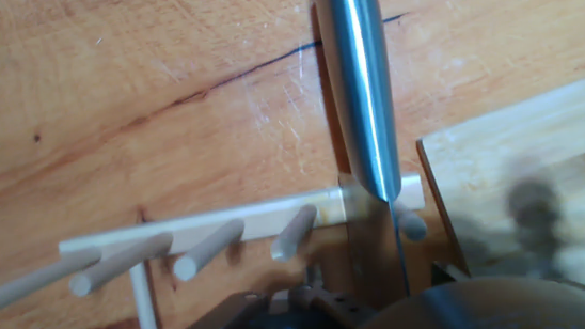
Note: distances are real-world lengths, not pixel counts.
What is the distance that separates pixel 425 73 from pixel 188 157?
150 millimetres

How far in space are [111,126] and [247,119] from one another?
84 millimetres

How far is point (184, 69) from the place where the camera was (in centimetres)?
29.3

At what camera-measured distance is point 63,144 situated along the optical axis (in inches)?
11.83

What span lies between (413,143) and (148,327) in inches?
7.65

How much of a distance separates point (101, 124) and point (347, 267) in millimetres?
173

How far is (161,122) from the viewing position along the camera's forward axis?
0.295 meters

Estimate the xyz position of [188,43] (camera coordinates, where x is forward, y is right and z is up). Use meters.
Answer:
(0.292, -0.063, 0.073)

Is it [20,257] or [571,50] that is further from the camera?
[20,257]

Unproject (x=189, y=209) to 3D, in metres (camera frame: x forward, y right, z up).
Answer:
(0.296, -0.063, -0.028)

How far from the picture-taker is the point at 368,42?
0.186 meters

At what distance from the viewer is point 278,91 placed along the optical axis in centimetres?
28.8

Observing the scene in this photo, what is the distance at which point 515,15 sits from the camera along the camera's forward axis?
275mm

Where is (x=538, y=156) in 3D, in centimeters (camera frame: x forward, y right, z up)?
(26.0, 13.2, 0.4)

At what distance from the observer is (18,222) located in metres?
0.305

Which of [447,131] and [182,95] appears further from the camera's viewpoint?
[182,95]

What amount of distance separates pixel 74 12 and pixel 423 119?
0.724ft

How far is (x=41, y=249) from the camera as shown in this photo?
0.997 ft

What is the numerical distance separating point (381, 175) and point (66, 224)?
8.42 inches

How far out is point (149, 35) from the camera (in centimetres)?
29.4

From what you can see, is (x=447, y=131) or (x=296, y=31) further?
(x=296, y=31)
